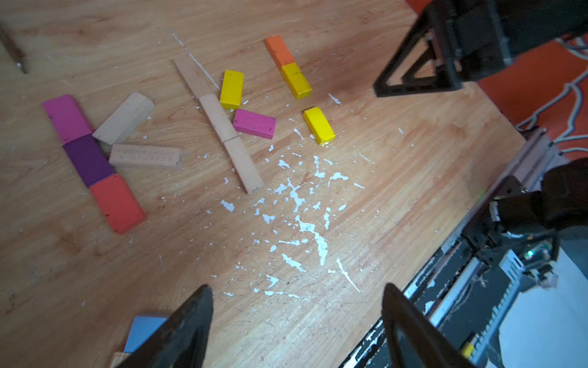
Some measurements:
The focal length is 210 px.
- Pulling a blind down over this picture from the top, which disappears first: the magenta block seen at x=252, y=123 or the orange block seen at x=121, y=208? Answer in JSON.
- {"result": "the magenta block"}
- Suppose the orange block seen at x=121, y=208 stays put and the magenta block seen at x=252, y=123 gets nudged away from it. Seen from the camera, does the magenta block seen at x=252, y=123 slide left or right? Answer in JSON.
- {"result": "right"}
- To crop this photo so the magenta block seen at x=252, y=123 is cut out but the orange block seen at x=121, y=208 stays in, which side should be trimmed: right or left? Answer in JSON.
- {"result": "right"}
